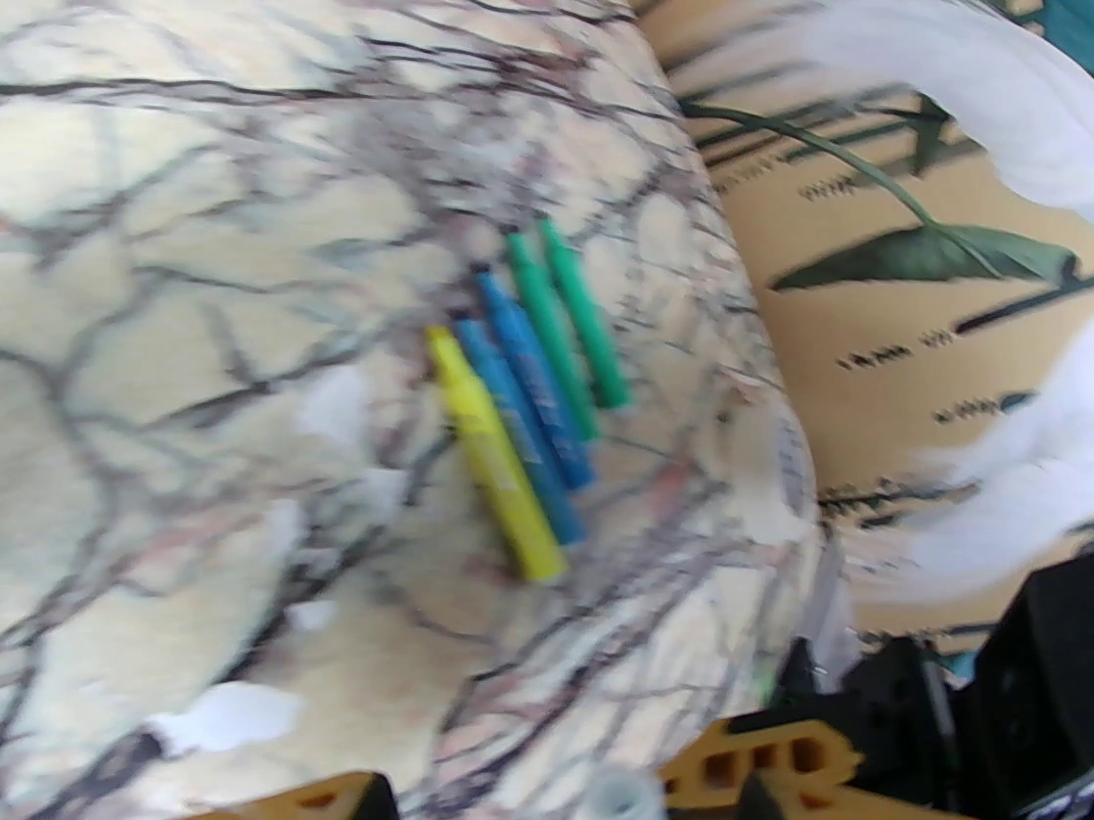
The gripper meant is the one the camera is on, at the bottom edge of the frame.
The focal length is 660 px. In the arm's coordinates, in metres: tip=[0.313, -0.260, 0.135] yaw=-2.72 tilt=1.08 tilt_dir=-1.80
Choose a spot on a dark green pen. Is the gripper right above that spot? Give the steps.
Dark green pen: at (611, 387)
Going straight down, the gripper lands at: (222, 715)
Gap right in the picture ≈ 0.193 m
Gap up in the picture ≈ 0.171 m
Picture right, in the arm's axes = (cos(yaw), sin(yaw)) = (cos(-2.72), sin(-2.72)) = (-0.912, -0.409)
Picture up, in the arm's axes = (-sin(yaw), cos(yaw)) = (0.409, -0.912)
Move = gap right × picture right + gap up × picture up = 0.193 × (-0.912, -0.409) + 0.171 × (0.409, -0.912) = (-0.106, -0.235) m
Target = tip + move = (0.313, -0.260) + (-0.106, -0.235) = (0.207, -0.495) m
Distance to move = √((-0.106)² + (-0.235)²) = 0.258 m
Lined up (within 0.02 m)? 0.258 ≥ 0.02, so no
